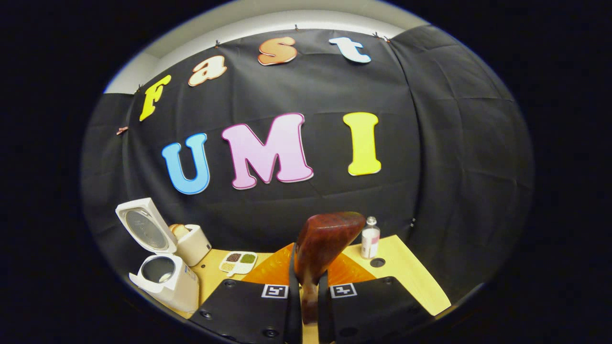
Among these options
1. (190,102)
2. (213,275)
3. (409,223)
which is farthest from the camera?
(409,223)

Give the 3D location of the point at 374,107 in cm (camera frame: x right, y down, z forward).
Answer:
(32.6, -37.7, 62.9)

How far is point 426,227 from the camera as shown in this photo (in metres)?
0.603

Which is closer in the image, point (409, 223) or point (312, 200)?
point (312, 200)

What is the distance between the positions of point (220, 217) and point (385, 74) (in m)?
1.262

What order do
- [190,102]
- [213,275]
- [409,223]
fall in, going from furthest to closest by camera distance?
[409,223]
[190,102]
[213,275]

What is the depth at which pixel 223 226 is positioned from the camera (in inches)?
25.44

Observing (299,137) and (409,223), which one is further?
(409,223)

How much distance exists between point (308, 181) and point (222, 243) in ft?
1.972

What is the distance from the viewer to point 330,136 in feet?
2.057

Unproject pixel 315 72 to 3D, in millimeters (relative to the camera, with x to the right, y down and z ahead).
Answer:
(39, -564, 581)

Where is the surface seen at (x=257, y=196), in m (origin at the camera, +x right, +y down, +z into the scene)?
(-0.214, 0.100, 0.636)

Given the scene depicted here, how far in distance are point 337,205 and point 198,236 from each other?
2.249ft

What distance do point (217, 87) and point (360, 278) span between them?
2.855ft

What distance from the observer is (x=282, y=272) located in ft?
0.275

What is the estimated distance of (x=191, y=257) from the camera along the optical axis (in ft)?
1.416

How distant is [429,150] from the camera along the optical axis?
60.1cm

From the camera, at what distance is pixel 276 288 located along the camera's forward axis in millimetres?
61

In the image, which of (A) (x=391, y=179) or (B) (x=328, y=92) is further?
(A) (x=391, y=179)

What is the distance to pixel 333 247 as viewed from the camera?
0.209 feet

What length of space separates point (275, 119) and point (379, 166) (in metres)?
0.525

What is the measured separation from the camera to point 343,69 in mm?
593

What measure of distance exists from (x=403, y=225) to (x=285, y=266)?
91.2 cm
